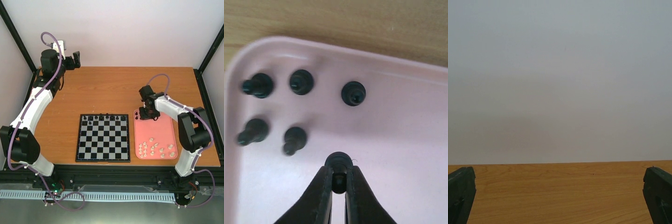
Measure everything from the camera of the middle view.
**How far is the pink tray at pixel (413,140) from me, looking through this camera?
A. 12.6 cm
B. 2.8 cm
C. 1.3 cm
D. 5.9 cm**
A

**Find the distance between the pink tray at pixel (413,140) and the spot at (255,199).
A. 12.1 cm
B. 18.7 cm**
A

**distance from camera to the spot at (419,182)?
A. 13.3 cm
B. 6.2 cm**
A

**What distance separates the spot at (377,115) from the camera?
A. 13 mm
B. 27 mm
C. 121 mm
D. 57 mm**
C

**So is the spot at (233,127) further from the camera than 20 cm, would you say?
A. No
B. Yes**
A

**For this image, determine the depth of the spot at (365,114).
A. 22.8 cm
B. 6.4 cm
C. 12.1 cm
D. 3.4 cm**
C

